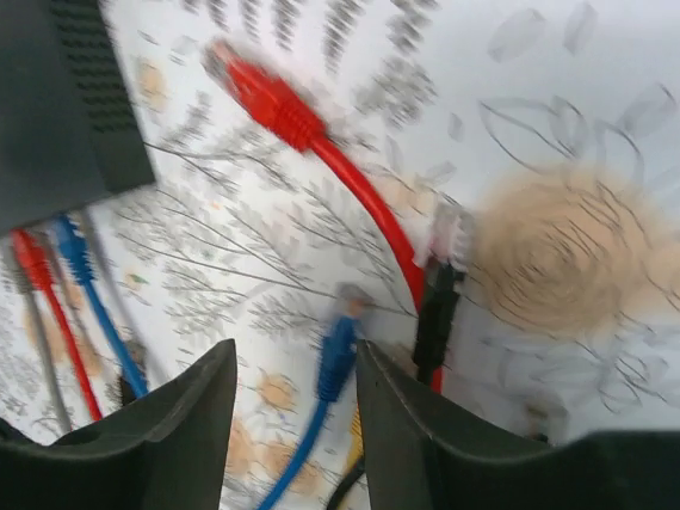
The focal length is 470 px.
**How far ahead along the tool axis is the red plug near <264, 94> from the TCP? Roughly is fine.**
Around 0.05 m forward.

